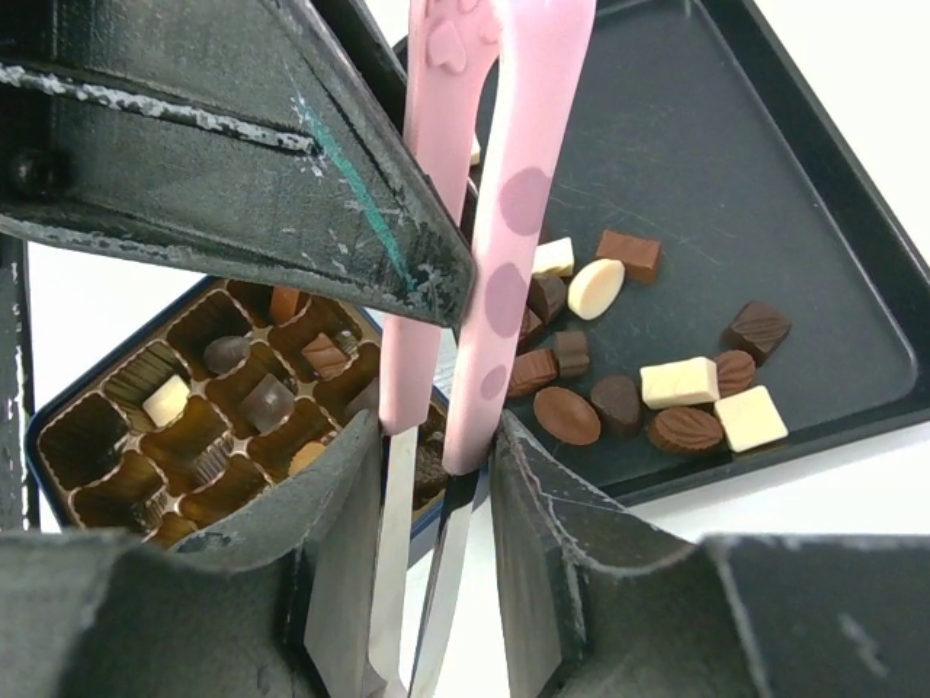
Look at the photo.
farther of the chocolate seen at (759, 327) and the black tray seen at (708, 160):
the black tray
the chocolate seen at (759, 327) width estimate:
26 millimeters
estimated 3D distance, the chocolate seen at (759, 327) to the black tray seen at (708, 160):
120 millimeters
